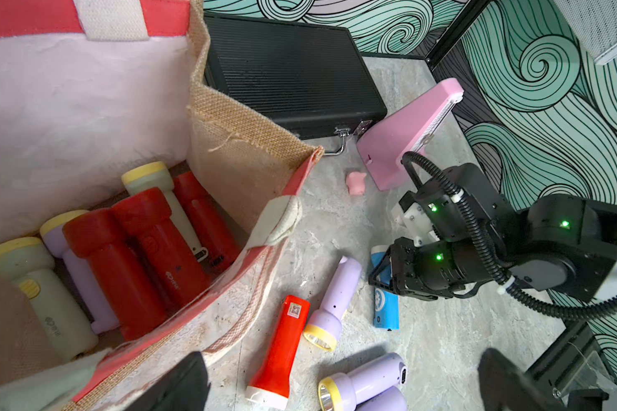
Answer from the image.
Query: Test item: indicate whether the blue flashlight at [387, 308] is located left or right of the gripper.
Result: right
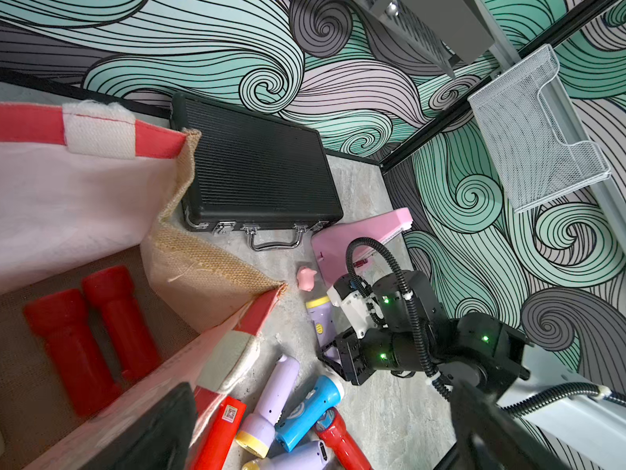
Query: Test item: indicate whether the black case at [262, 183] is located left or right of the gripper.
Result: left
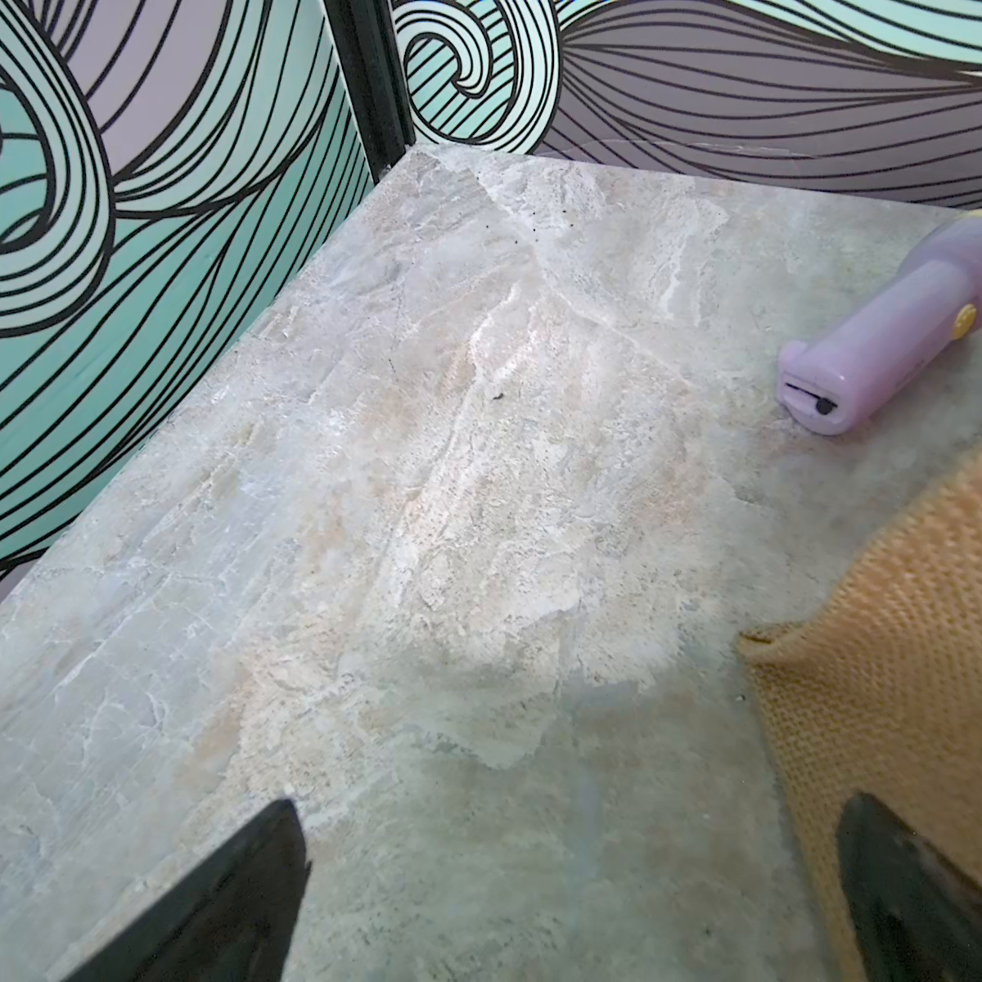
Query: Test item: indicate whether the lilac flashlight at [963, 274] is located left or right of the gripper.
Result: right
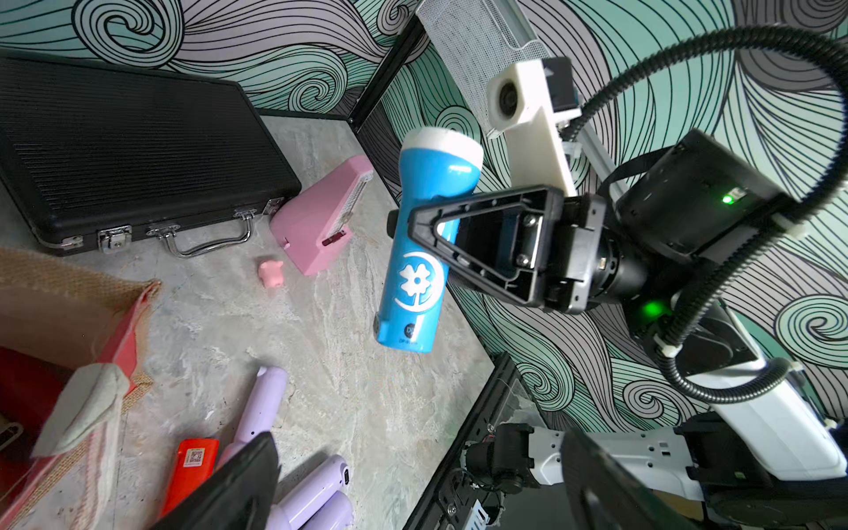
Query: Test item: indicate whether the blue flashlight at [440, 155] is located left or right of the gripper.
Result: right
